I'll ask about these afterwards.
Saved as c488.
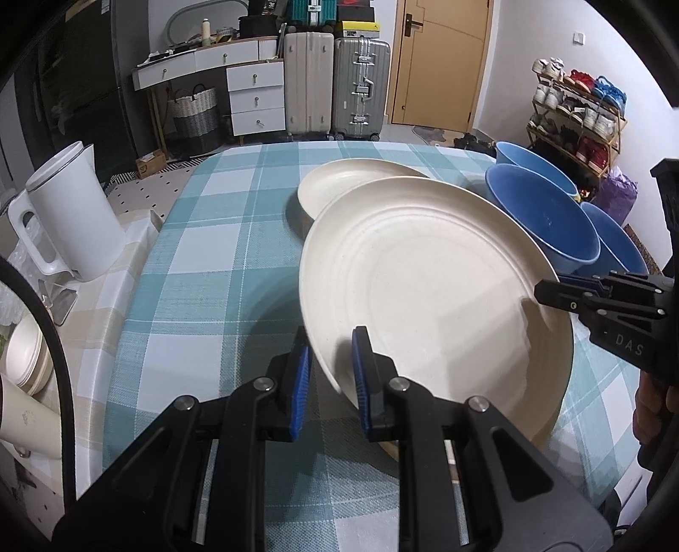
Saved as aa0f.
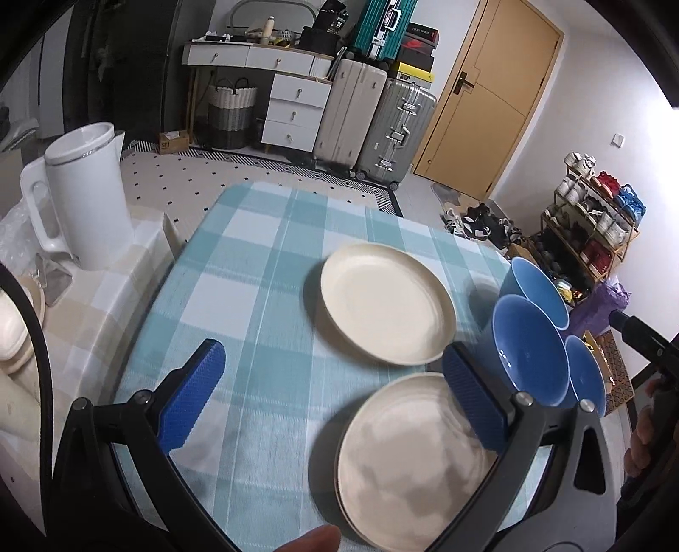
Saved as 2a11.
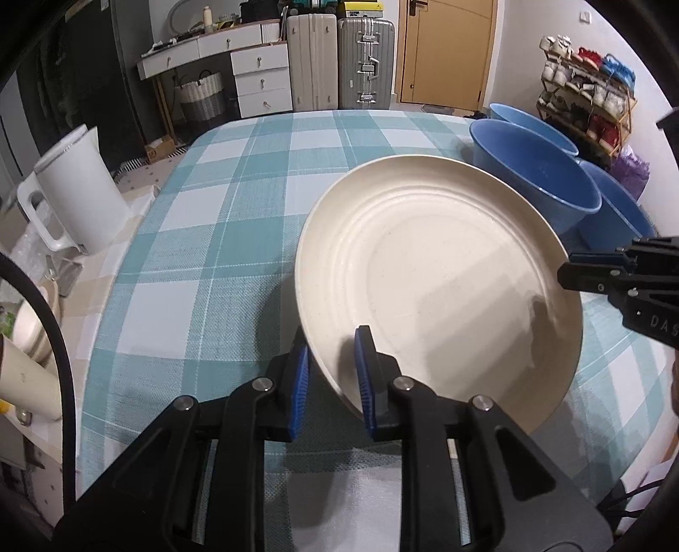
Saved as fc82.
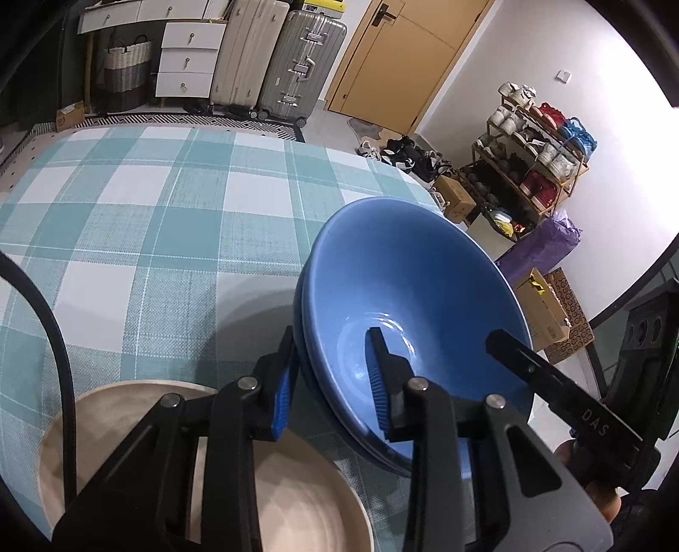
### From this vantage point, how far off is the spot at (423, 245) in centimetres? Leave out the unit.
19.4

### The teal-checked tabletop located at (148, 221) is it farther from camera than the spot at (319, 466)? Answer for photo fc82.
Yes

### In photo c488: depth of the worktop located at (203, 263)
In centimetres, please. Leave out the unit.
26.7

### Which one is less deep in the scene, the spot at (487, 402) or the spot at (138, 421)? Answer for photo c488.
spot at (487, 402)

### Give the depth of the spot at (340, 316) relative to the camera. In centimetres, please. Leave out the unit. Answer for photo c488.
14.5

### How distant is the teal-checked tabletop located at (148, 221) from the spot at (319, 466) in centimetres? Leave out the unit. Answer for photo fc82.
26.1

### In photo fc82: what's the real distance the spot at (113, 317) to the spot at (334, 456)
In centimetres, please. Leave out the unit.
20.4

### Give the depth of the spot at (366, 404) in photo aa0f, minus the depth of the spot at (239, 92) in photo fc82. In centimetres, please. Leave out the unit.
-118.3

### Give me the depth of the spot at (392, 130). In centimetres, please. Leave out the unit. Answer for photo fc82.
257.1

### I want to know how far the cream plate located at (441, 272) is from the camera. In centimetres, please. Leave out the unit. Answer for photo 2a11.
17.4

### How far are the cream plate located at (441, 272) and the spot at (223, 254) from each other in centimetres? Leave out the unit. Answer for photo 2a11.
19.3

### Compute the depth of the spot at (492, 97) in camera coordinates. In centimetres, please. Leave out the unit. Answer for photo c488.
212.8

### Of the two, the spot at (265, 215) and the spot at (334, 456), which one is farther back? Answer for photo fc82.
spot at (265, 215)

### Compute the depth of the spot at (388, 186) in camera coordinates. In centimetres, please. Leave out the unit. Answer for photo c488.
19.2

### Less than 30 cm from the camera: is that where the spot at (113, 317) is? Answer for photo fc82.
Yes

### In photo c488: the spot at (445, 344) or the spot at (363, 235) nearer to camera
spot at (445, 344)

